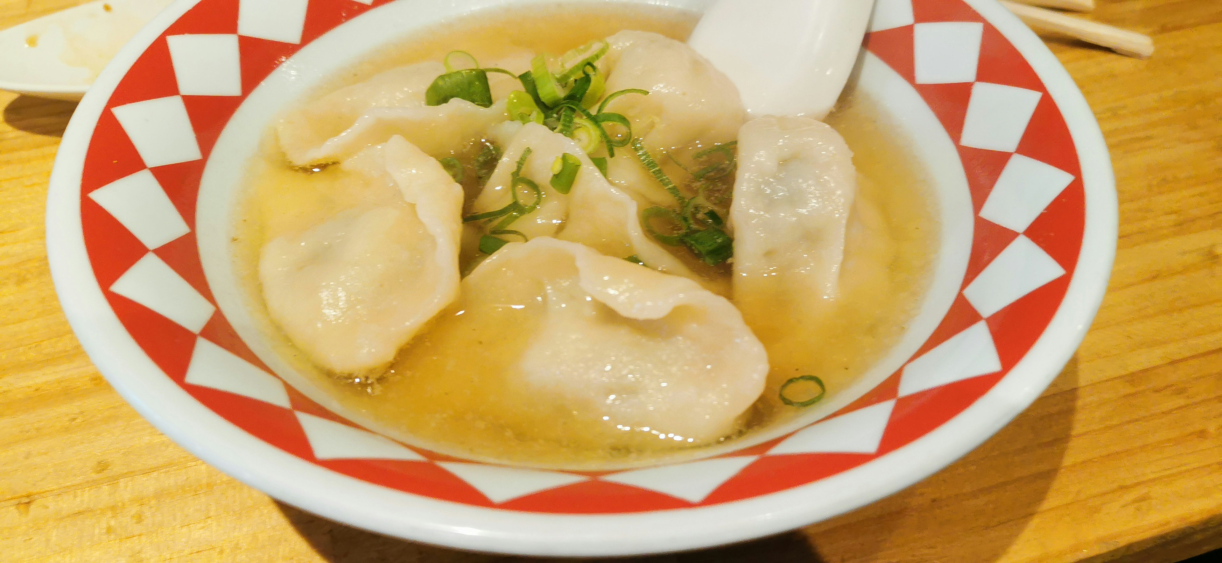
Give me the depth of the dumpling at column 623, row 340. Answer in inches. No need to be exact. Number only. 7
